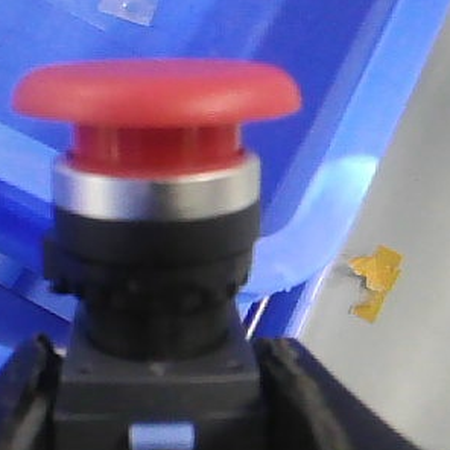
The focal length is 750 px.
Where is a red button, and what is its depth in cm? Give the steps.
Pixel: (148, 117)
Edge pixels: (43, 117), (271, 117)
Span in the image = 271 - 43 = 228 px
Actual span ≈ 2.9 cm
Distance from the camera = focal length * actual span / span in the image = 750 * 2.9 / 228 = 9.5 cm
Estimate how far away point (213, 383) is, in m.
0.10
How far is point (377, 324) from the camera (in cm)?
129.4
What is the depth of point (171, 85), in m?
0.09
